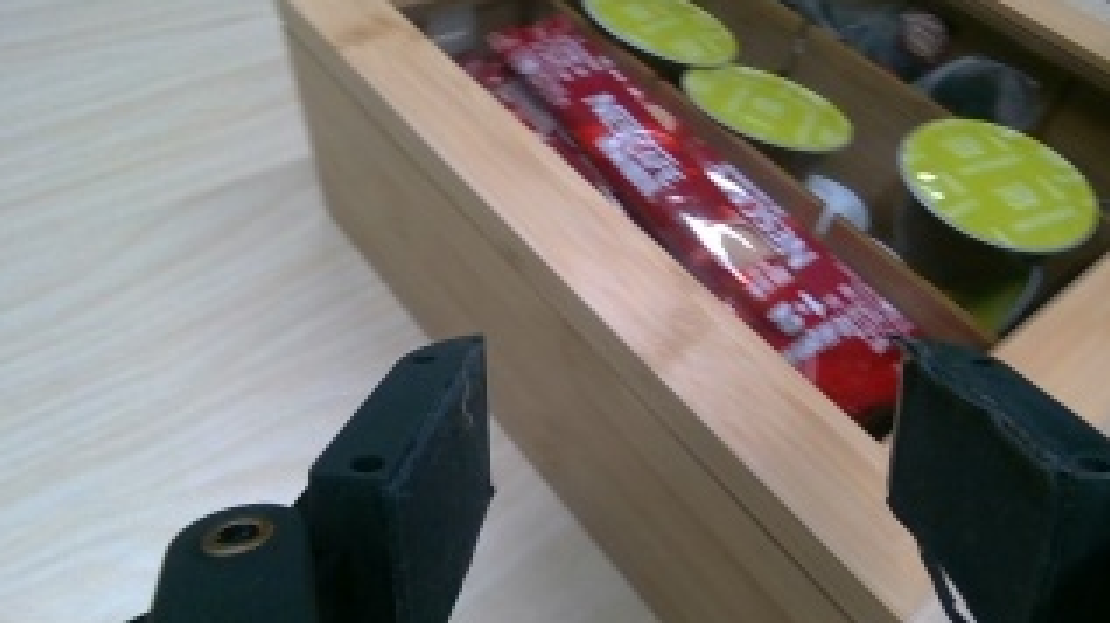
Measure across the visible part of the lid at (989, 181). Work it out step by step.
True span: about 5.3 cm
Opposite edges: (907, 140), (1089, 231)
Apparent span = sqrt((1089 - 907)^2 + (231 - 140)^2) = 203 px
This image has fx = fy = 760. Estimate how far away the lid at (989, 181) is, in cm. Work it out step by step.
Distance = focal length * true span / apparent span = 760 * 5.3 / 203 = 19.8 cm
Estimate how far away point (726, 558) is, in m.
0.157
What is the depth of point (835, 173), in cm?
27.0
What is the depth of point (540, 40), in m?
0.224
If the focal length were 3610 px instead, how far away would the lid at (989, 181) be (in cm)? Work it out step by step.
Distance = focal length * true span / apparent span = 3610 * 5.3 / 203 = 94.3 cm
